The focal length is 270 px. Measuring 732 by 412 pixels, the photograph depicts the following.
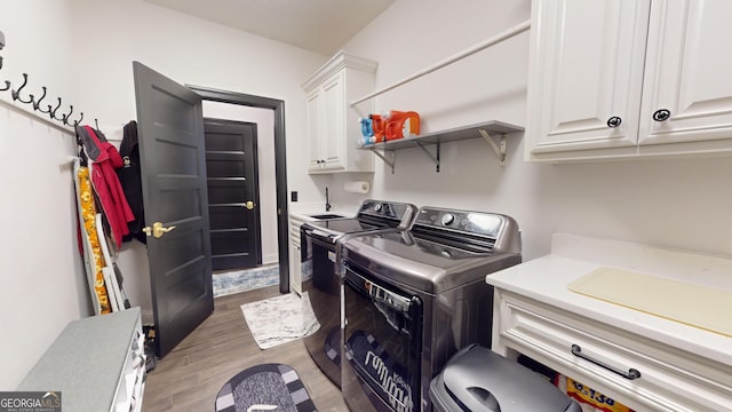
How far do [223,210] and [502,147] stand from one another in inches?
144

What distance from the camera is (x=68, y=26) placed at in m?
1.94

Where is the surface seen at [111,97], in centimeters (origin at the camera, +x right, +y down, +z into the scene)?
(-210, -89, 221)

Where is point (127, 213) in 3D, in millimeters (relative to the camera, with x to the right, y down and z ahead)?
(-1822, 57, 2049)

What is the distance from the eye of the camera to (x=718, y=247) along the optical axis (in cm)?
92

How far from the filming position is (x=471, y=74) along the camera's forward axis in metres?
1.64

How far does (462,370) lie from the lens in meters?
0.89

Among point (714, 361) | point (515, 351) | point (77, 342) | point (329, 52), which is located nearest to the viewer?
point (714, 361)

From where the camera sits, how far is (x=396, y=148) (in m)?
2.13

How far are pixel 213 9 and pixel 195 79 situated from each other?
62cm

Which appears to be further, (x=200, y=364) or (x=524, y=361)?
(x=200, y=364)

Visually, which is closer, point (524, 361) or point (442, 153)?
point (524, 361)

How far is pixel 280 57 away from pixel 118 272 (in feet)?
8.21

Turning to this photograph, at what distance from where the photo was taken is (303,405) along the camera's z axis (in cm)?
154

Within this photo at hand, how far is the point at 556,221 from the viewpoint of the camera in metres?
1.32

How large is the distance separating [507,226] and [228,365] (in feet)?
6.71

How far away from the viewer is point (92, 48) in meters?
2.12

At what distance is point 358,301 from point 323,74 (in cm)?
217

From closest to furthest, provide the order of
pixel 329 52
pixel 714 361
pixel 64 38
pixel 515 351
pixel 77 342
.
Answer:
pixel 714 361 → pixel 515 351 → pixel 77 342 → pixel 64 38 → pixel 329 52

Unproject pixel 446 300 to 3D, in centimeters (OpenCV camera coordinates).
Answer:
(30, 35, 101)

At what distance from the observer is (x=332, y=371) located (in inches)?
67.4

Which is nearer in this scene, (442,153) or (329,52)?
(442,153)

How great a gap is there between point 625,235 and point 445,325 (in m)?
0.85
